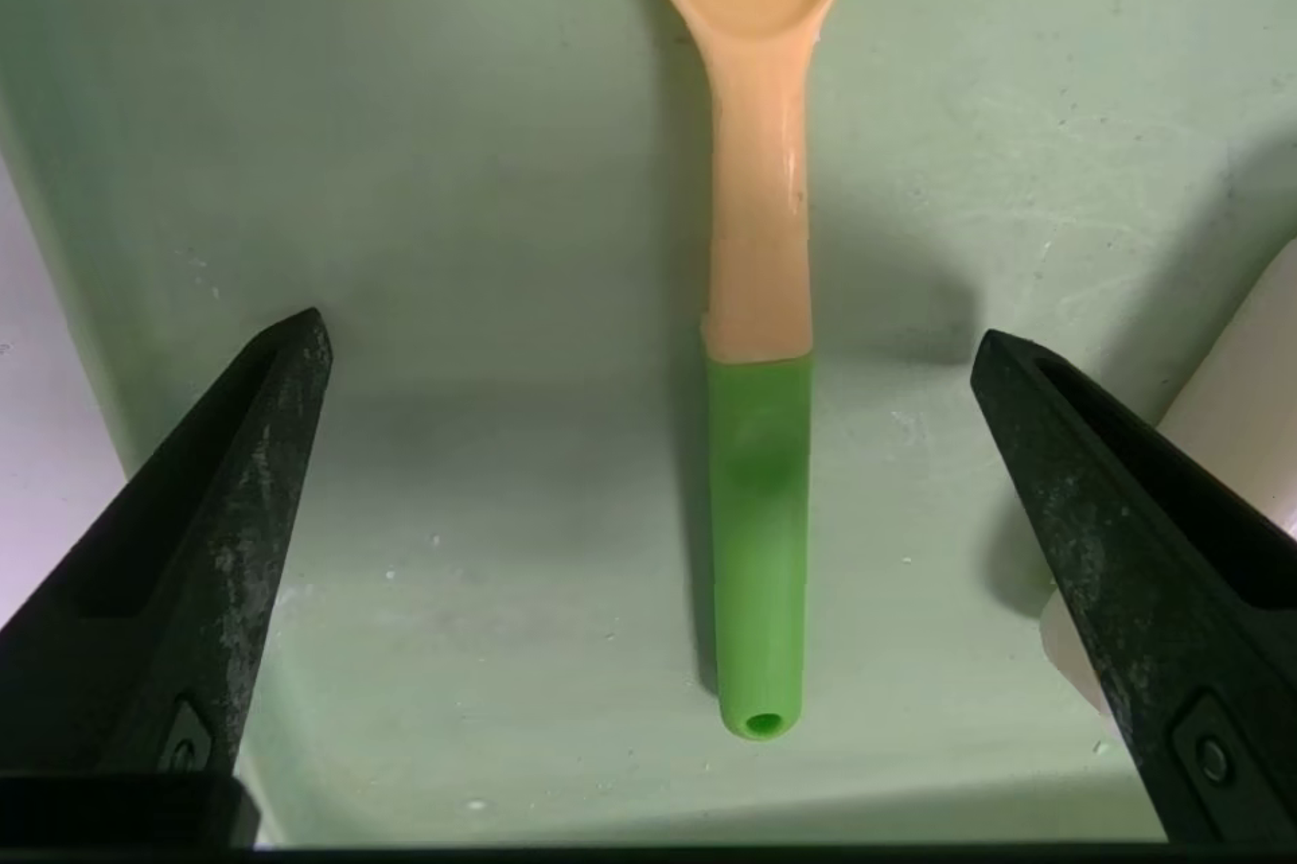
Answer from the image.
The estimated width of the green handle is 1.3 centimetres.
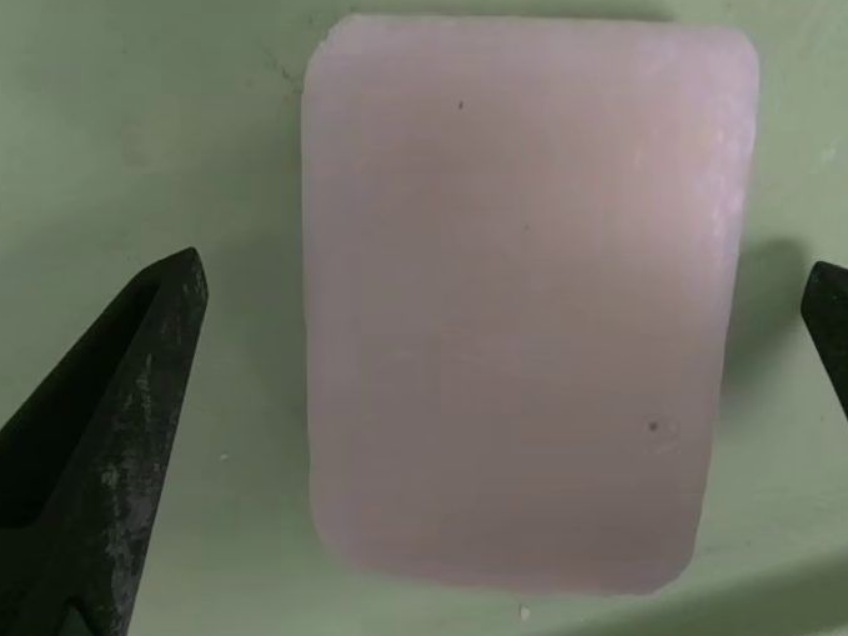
The estimated width of the white rounded block is 5.7 centimetres.
